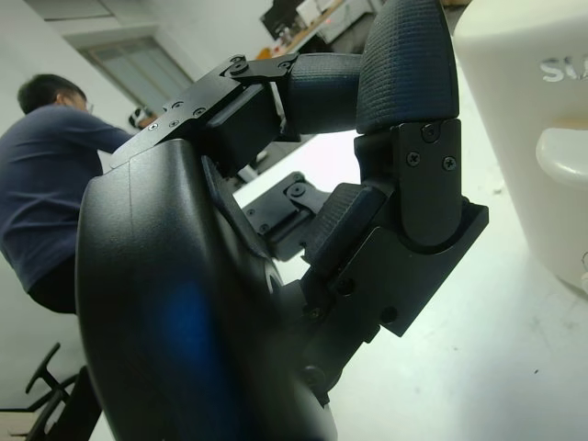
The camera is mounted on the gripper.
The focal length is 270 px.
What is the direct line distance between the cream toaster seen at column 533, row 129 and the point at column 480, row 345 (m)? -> 0.141 m
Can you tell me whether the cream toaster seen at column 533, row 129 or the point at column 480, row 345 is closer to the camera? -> The cream toaster seen at column 533, row 129
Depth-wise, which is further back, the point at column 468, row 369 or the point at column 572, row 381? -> The point at column 468, row 369
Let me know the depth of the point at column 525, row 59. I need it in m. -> 0.099 m
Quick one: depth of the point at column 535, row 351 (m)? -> 0.158 m
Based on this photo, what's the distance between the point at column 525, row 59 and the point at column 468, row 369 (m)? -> 0.178 m
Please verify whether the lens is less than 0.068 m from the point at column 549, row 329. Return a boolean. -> False
